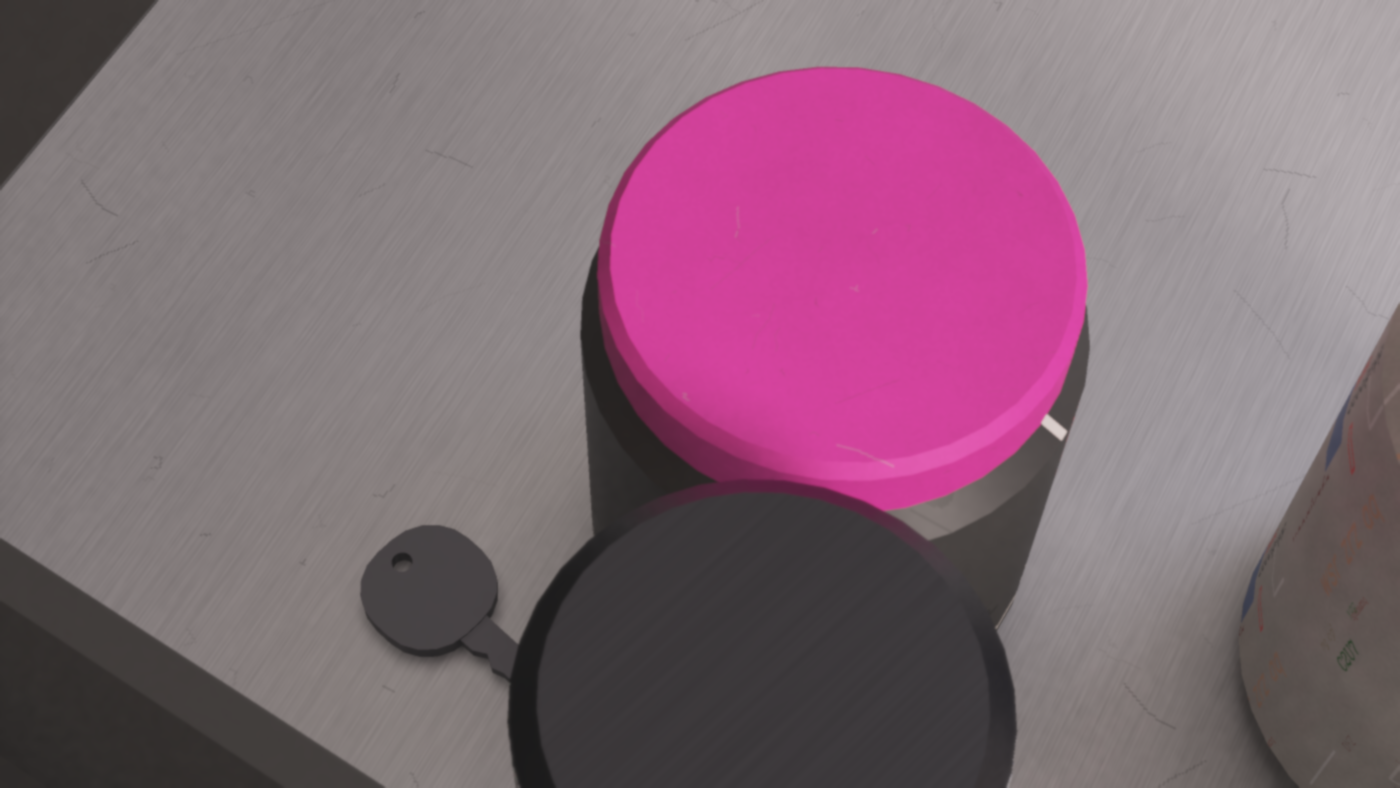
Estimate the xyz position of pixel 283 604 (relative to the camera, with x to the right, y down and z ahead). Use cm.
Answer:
(-7.9, 4.0, 42.7)

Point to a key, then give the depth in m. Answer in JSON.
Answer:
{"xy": [437, 597], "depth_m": 0.424}

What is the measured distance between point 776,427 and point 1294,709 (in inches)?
4.69

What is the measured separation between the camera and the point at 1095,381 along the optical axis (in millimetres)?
453

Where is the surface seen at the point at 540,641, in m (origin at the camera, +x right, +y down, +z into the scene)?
(-0.021, 0.032, 0.294)

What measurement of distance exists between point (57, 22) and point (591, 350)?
58.5cm

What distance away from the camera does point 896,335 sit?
1.129ft

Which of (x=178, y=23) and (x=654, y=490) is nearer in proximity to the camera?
(x=654, y=490)

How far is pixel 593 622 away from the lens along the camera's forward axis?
0.294m

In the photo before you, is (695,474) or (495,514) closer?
(695,474)

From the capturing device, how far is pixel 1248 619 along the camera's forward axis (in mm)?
413

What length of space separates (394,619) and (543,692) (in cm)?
13.8

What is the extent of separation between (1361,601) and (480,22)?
0.236 meters

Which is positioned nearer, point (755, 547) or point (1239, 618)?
point (755, 547)

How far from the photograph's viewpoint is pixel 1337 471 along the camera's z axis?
0.358 m

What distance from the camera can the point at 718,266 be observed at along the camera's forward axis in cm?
35.0

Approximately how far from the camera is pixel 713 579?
0.297 meters

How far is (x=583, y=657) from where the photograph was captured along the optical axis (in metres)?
0.292
